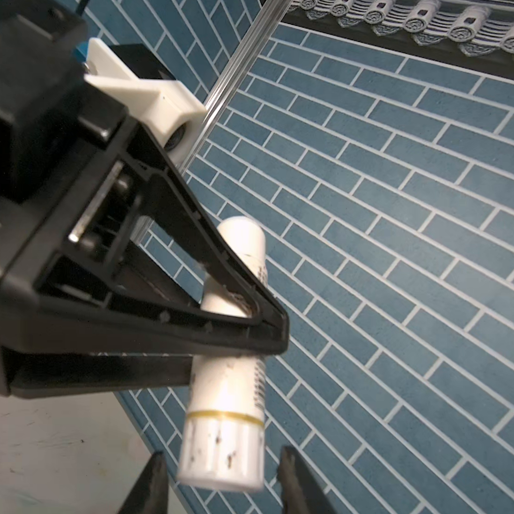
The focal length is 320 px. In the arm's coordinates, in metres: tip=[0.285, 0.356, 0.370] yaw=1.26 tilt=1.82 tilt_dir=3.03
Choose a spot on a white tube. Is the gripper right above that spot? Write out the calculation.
White tube: at (225, 393)
Going straight down, the gripper lands at: (216, 464)
Error right in the image ≈ -0.010 m (measured parallel to the ground, though from here the point appears right of the landing spot)
Error up in the image ≈ 0.001 m
Image right, in the arm's axes = (cos(yaw), sin(yaw)) = (cos(1.26), sin(1.26)) = (0.306, 0.952)
Image up, in the arm's axes = (-sin(yaw), cos(yaw)) = (-0.952, 0.306)
Move = error right × image right + error up × image up = -0.010 × (0.306, 0.952) + 0.001 × (-0.952, 0.306) = (-0.004, -0.009) m
New position = tip + move = (0.285, 0.356) + (-0.004, -0.009) = (0.281, 0.347) m
Distance to move = √((-0.004)² + (-0.009)²) = 0.010 m
Lined up (within 0.02 m)? 0.010 < 0.02, so yes
